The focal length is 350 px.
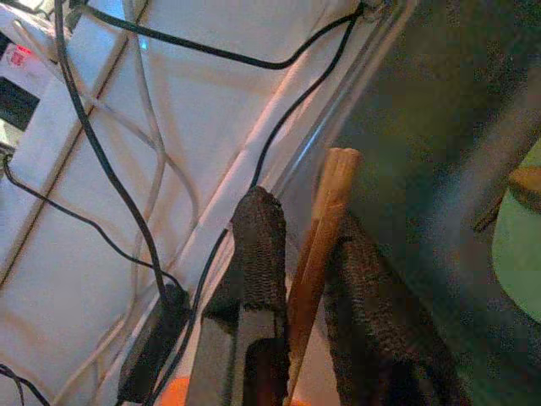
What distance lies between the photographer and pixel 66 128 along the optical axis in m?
0.347

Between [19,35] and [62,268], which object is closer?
[19,35]

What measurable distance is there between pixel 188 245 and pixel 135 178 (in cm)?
10.9

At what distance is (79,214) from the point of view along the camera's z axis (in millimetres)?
387

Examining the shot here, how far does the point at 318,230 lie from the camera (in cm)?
7.8

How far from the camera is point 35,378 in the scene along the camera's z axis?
0.454m

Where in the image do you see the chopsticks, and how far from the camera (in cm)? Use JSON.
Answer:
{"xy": [316, 245], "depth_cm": 8.0}

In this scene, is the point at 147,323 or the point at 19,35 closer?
the point at 19,35

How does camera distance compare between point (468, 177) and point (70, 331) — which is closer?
point (468, 177)

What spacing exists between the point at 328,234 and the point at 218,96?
1.141 feet

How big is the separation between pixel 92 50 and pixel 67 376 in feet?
1.367

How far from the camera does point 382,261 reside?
72 millimetres

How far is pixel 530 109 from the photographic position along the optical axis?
1.155 feet

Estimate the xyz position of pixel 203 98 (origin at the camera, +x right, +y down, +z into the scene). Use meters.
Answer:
(-0.077, -0.123, 0.385)

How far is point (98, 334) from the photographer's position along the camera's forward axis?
452 mm

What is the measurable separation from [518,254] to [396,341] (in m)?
0.314

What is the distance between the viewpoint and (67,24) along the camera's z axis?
32.4cm

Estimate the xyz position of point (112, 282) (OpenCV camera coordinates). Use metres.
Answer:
(-0.199, 0.094, 0.429)
